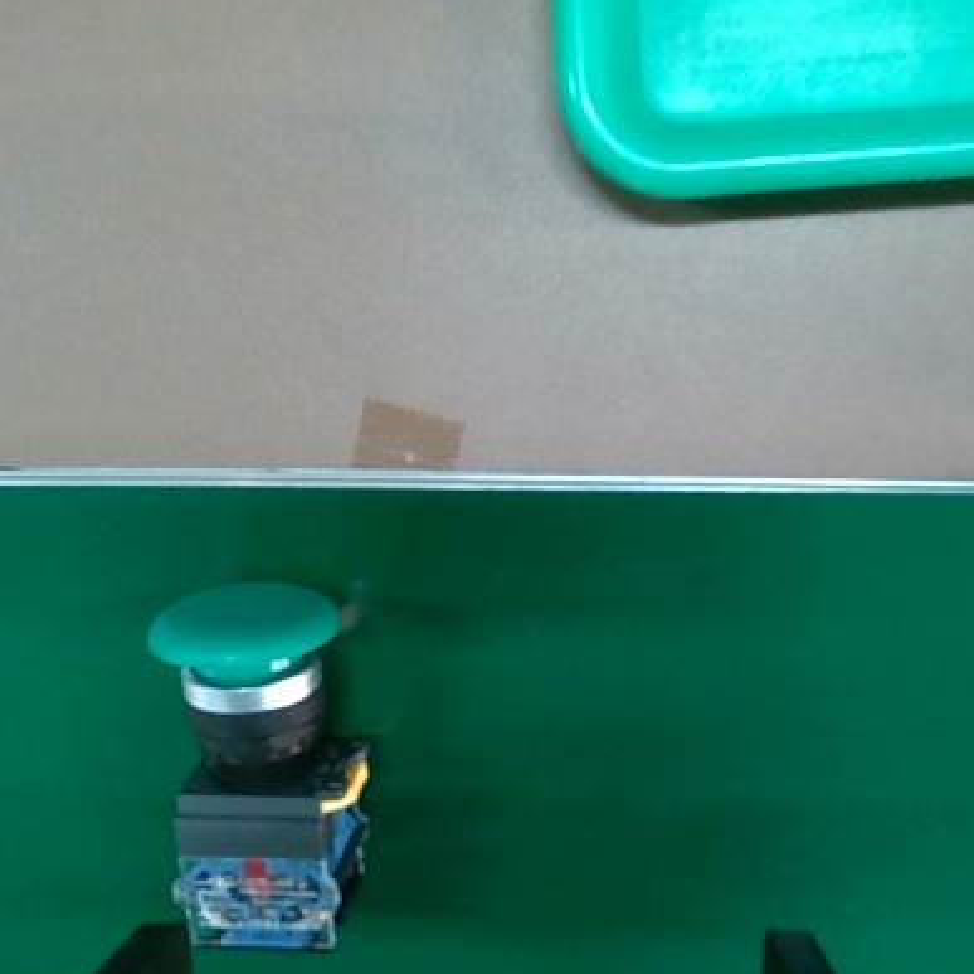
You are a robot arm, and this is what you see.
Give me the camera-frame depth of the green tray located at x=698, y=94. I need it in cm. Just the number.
25.3
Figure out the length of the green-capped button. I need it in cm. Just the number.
3.8
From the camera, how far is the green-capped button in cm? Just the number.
20.2
